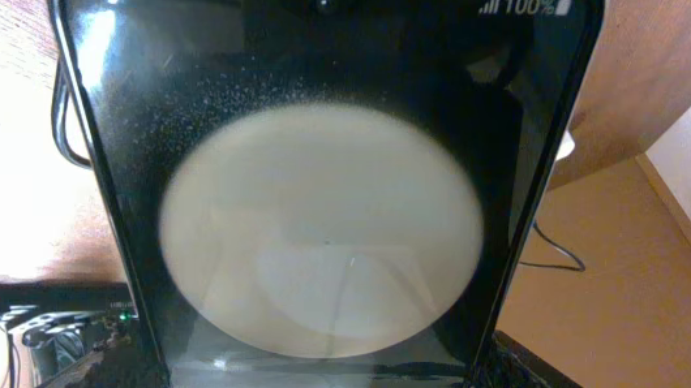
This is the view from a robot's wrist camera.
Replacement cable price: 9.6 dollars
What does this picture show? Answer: A close-up of a glossy dark phone-like screen displaying a large pale oval, with wooden surfaces and black cables around it.
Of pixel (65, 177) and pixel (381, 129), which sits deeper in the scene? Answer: Pixel (65, 177)
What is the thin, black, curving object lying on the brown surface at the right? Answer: It is a cable.
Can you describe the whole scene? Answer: A dark, reflective phone-like screen fills the middle of the view, showing a large pale oval on a black background. Behind it are brown wood-toned surfaces and thin black cables. At the lower left there is a dark device with wires and a small green light.
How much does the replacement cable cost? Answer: The replacement cable costs 9.6 dollars.
